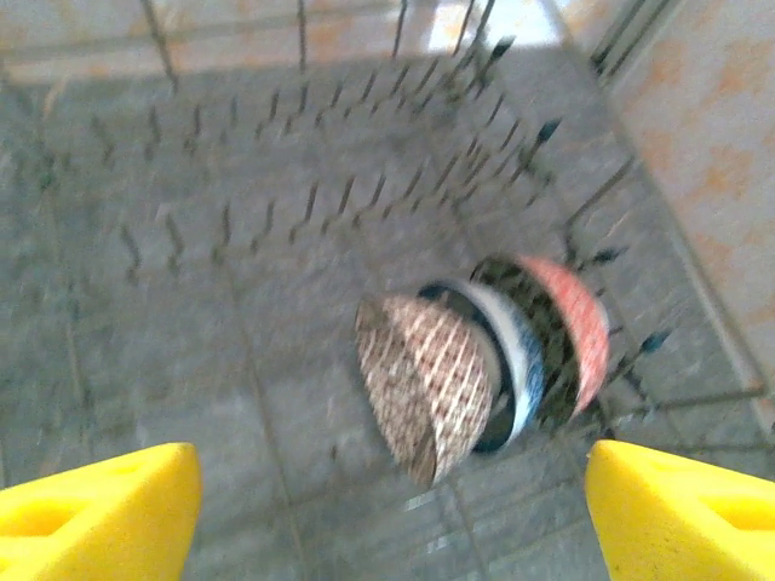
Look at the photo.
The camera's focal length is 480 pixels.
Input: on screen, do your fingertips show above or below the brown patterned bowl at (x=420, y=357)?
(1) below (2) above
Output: 1
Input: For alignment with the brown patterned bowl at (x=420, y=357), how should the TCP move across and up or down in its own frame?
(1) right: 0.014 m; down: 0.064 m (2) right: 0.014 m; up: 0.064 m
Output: 1
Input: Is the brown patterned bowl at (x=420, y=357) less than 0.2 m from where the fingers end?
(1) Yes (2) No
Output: 1
